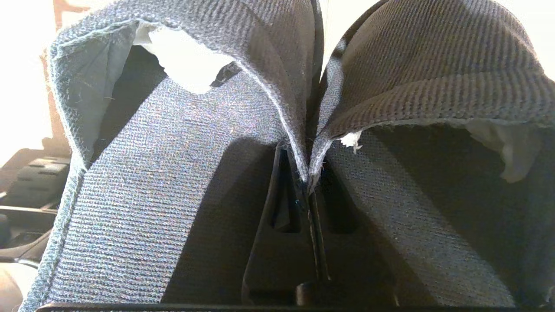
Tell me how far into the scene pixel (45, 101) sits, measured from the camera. Close to 43.6 cm.
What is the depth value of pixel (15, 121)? It's about 44.9 cm away.
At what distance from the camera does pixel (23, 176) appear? Depth: 39.6 cm.
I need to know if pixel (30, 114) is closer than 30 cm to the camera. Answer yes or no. No.
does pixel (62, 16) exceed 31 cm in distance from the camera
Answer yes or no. Yes.
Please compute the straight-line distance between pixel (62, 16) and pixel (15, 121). Estimated: 19.3 cm.
